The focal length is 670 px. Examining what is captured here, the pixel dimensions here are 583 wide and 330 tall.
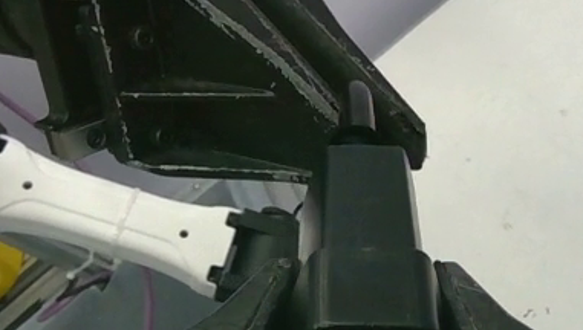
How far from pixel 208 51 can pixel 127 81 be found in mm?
25

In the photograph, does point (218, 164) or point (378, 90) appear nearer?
point (378, 90)

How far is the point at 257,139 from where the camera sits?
0.192 meters

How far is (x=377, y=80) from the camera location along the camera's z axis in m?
0.181

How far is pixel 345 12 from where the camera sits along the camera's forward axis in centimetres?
77.6

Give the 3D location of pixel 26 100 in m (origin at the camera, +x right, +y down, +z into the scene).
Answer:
(-0.267, -0.066, 0.718)

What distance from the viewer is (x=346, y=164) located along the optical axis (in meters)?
0.134

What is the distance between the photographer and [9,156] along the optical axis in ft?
1.704

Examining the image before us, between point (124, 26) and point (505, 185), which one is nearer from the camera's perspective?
point (124, 26)

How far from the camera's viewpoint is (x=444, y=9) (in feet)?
2.463

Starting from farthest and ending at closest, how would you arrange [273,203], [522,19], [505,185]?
[273,203], [522,19], [505,185]

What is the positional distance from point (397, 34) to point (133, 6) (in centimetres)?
65.7

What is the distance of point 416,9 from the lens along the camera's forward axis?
31.56 inches

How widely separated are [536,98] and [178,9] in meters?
0.500

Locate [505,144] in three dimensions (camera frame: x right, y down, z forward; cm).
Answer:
(20.3, -2.0, 61.0)

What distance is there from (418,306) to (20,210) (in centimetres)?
46.0

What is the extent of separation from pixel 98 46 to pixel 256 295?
0.106m

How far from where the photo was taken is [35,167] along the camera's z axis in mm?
522

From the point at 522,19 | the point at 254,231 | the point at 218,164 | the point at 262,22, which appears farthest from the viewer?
the point at 522,19

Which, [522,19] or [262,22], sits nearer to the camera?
[262,22]

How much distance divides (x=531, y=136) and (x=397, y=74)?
0.648ft

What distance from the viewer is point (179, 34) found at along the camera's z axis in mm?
194

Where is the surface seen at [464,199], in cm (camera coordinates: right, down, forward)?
(16.3, 3.2, 61.0)
